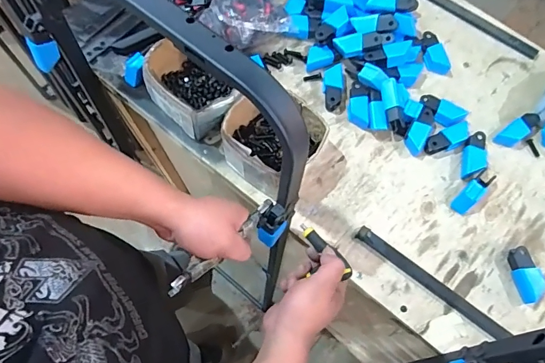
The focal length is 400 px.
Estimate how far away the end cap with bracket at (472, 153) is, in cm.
70.2
